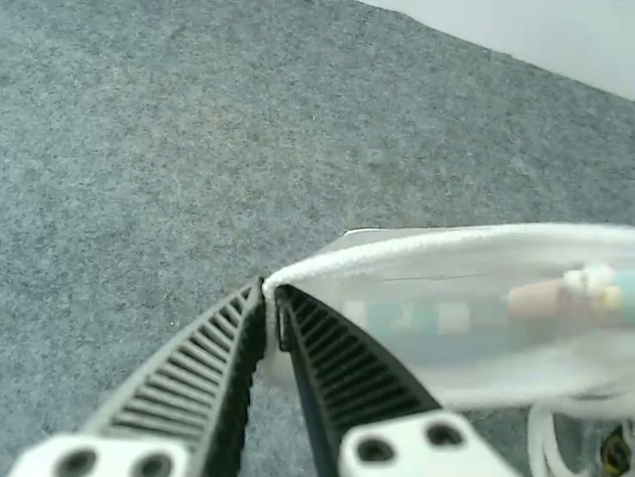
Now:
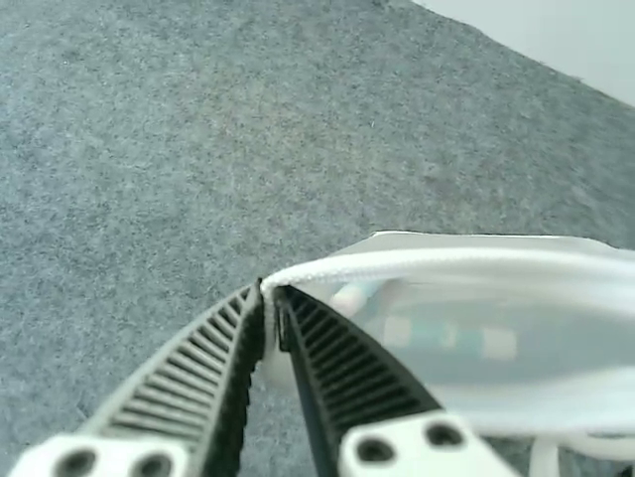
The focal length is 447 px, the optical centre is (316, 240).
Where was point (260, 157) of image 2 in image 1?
[204, 162]
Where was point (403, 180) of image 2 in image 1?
[348, 169]
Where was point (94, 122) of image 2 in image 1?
[32, 145]
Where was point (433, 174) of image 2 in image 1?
[376, 160]
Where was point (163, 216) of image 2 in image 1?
[111, 230]
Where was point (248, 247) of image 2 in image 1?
[201, 251]
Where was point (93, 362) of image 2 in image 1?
[54, 383]
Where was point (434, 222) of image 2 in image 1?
[381, 206]
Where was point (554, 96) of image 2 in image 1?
[486, 73]
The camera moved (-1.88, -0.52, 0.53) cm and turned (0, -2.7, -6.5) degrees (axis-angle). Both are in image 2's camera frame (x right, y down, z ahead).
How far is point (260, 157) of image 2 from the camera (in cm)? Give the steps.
Same point in image 1: (204, 162)
Lens distortion: small
Without the rotation = (204, 162) rotated by (0, 2.7, 6.5) degrees = (236, 152)
Disparity in x = 236 − 260 = -24 px
Pixels from centre = 236 − 316 = -80 px
Depth = (focal length × move right − pixels from centre × move ahead) / disparity = (447 × (-1.88) − (-80) × 0.53) / (-24) = (-840.36 − (-42.4)) / (-24) = -797.96 / (-24) = 33.2 cm
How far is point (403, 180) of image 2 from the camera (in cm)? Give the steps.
Same point in image 1: (348, 169)
Lens distortion: small
Without the rotation = (348, 169) rotated by (0, 2.7, 6.5) degrees = (377, 174)
Disparity in x = 377 − 403 = -26 px
Pixels from centre = 377 − 316 = 61 px
Depth = (focal length × move right − pixels from centre × move ahead) / disparity = (447 × (-1.88) − 61 × 0.53) / (-26) = (-840.36 − 32.33) / (-26) = -872.69 / (-26) = 33.6 cm
